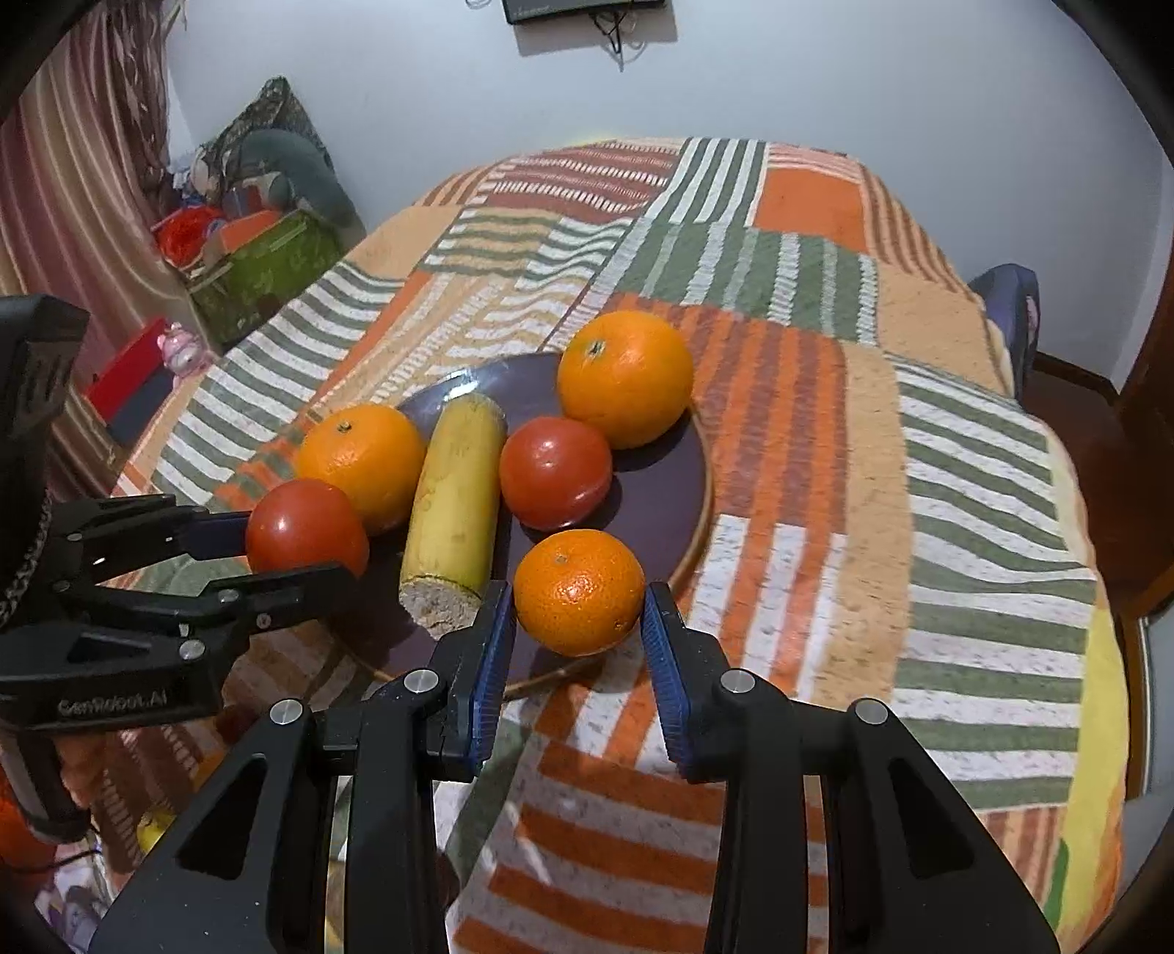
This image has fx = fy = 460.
[request] Which direction, right or left, would a robot push the big red tomato at x=305, y=529 to get it to the dark purple plate at x=661, y=507?
[reply] Right.
[request] In the photo, does the big red tomato at x=305, y=529 lie right or left of the small mandarin?
[reply] Left.
[request] The dark purple plate at x=661, y=507 is the goal; which way does the small mandarin move relative to the camera: farther or closer?
[reply] Farther.
[request] Is the small mandarin slimmer than 2 cm? Reply YES or NO.
[reply] NO.
